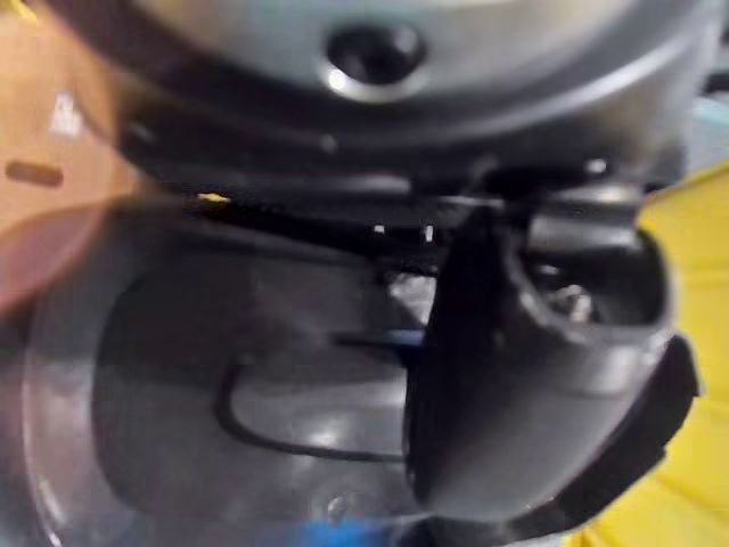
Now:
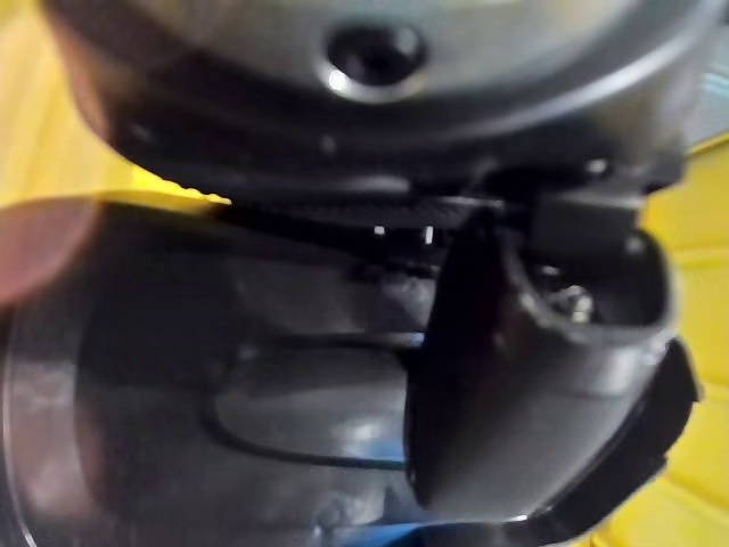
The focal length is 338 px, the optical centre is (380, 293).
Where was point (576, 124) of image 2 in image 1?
on the gripper
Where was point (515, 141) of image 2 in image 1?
on the gripper
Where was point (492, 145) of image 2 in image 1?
on the gripper
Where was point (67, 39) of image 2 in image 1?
on the gripper
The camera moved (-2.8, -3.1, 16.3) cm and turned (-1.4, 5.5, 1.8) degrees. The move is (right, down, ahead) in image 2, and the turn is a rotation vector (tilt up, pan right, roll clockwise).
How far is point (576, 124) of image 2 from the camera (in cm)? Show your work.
Same point in image 1: it moves with the camera, so can't triangulate
Depth ≈ 4.4 cm
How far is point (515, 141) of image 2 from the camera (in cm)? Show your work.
Same point in image 1: it moves with the camera, so can't triangulate
Depth ≈ 4.7 cm
